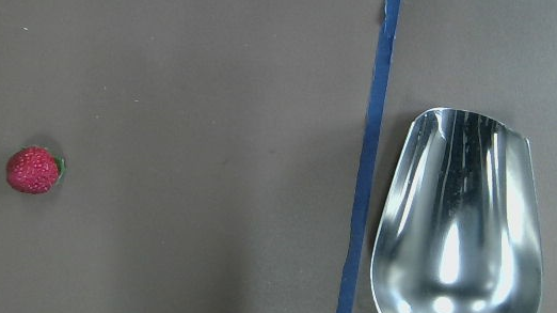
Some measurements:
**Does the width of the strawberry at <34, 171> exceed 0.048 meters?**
No

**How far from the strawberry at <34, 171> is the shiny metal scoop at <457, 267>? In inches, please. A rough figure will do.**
11 inches

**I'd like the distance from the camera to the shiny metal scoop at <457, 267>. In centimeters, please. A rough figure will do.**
30 centimeters

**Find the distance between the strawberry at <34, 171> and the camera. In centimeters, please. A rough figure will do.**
32 centimeters

